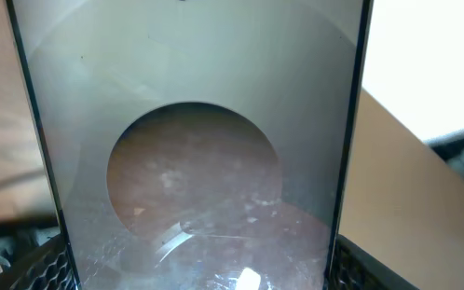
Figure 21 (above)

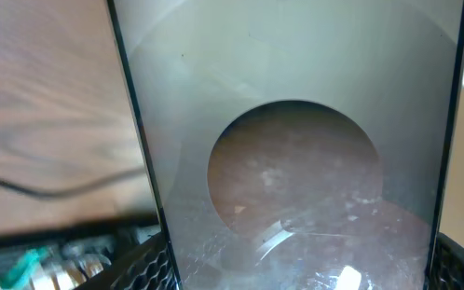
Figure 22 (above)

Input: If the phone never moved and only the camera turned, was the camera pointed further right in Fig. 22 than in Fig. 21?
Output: no
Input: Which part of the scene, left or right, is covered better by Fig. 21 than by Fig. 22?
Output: right
